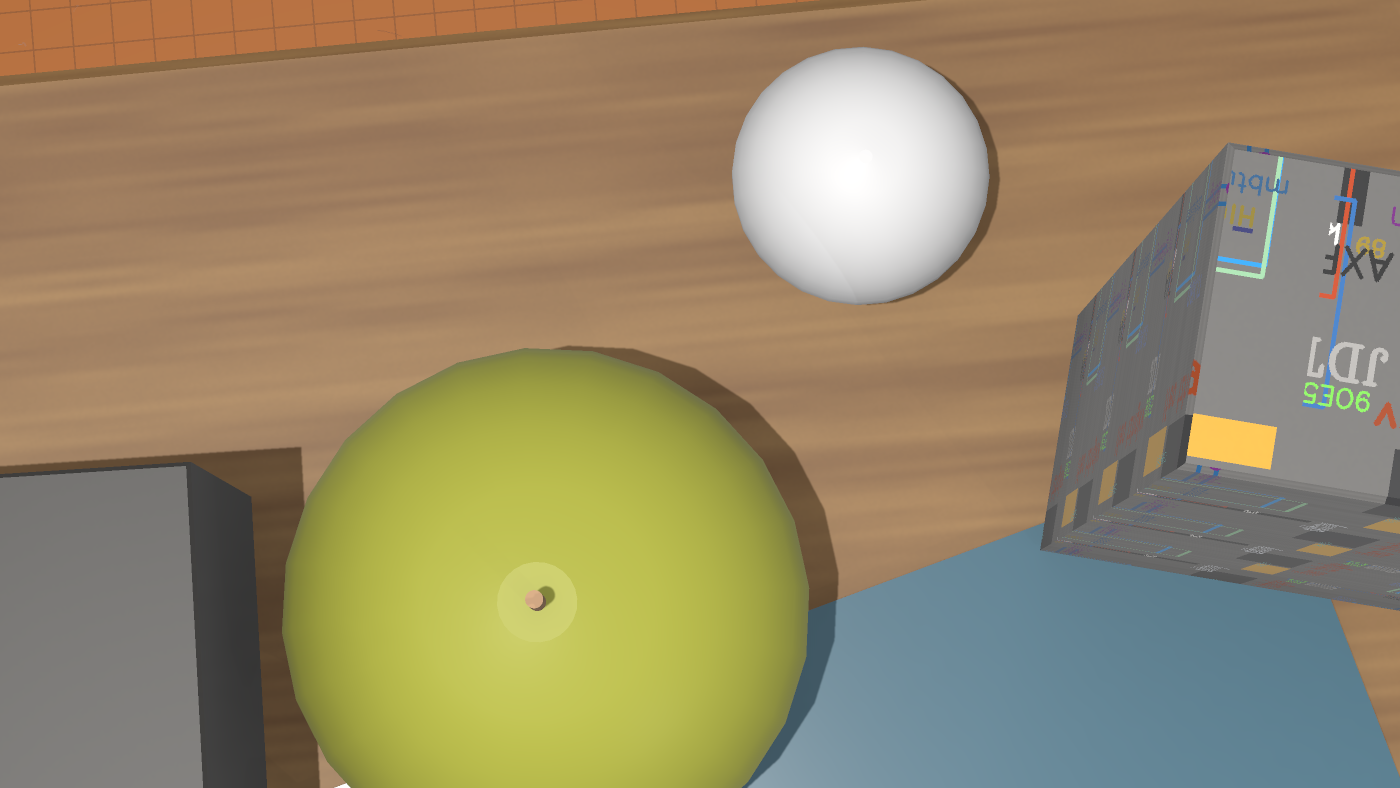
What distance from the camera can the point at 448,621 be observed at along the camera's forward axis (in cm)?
54.9

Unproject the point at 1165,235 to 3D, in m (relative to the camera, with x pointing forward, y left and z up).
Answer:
(0.502, -0.060, 0.020)

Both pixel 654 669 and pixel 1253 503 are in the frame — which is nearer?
pixel 1253 503

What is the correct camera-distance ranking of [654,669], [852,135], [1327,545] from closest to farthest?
[1327,545] < [654,669] < [852,135]

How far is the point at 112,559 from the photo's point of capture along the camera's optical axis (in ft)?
1.787

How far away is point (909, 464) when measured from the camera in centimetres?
62.4

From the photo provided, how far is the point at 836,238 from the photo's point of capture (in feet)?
1.941

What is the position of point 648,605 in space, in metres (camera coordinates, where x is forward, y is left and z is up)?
(0.550, 0.007, -0.030)

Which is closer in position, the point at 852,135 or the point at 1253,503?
the point at 1253,503

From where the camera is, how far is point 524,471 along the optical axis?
0.553 m

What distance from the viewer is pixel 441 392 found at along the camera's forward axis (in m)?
0.569

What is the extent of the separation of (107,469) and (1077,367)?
0.154m

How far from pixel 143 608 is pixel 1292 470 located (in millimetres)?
177

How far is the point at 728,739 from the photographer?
562mm

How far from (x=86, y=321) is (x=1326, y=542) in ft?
0.707

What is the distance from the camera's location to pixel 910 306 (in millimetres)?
626

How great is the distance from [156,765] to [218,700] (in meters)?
0.021
